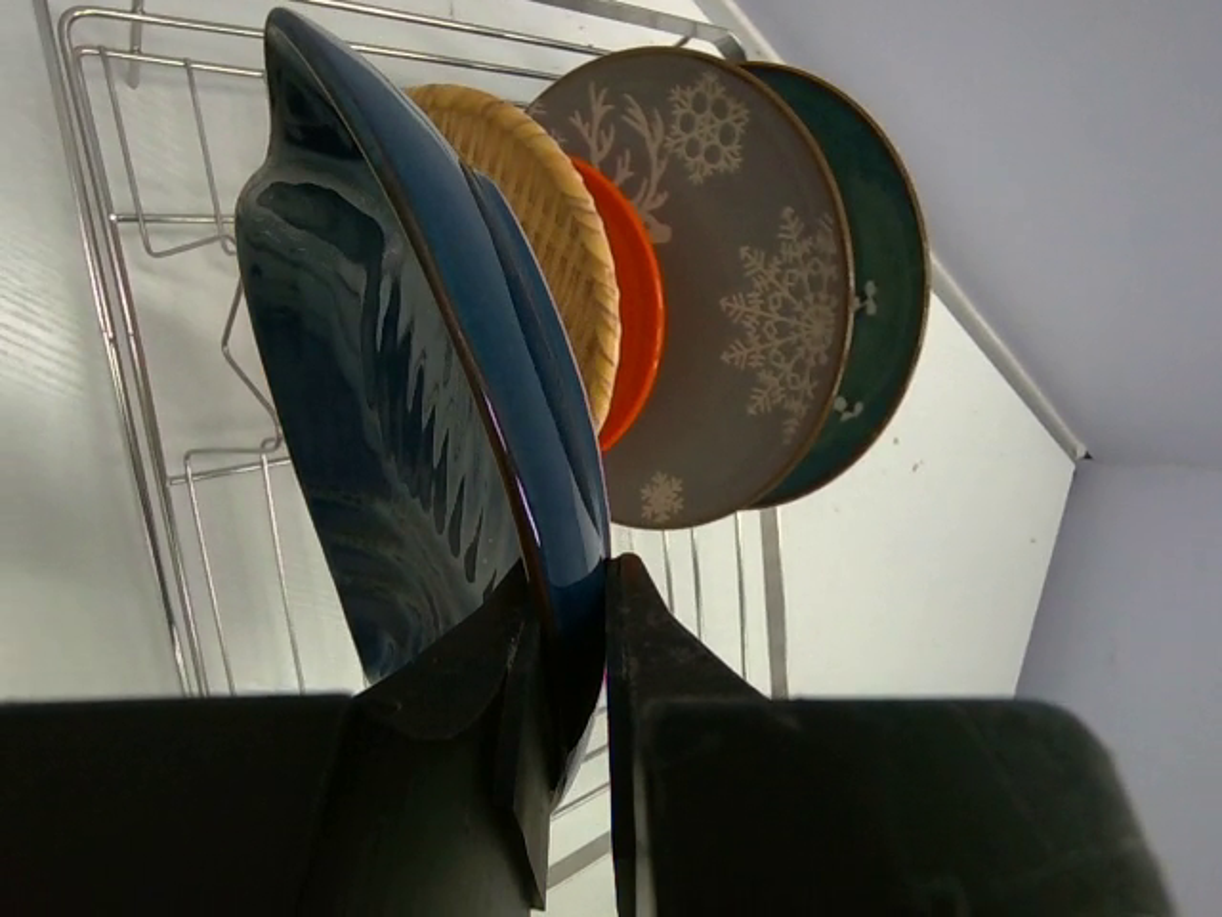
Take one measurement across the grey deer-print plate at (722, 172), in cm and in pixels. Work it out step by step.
Real span ≈ 19.1 cm
Edge pixels: (664, 49), (755, 498)
Apparent span = √((755 - 664)² + (498 - 49)²) = 458 px
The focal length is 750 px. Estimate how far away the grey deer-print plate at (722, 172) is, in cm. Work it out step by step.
Depth = focal length · real span / apparent span = 750 · 19.1 / 458 = 31.3 cm
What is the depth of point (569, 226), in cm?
26.1
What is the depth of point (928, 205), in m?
0.665
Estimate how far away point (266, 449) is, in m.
0.349
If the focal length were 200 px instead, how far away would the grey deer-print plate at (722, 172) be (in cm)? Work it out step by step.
Depth = focal length · real span / apparent span = 200 · 19.1 / 458 = 8.3 cm
